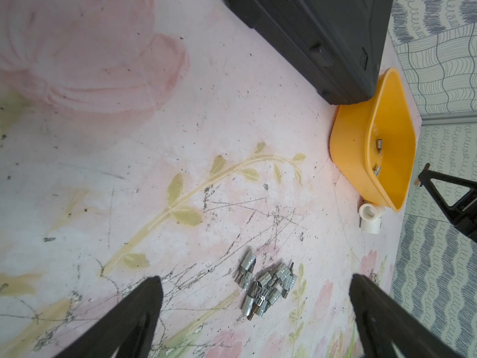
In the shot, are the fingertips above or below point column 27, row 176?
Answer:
below
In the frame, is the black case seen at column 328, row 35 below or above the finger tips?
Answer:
above
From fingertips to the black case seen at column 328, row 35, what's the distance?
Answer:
roughly 20.8 cm
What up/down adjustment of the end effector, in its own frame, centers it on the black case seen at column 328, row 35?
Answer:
up: 11.2 cm
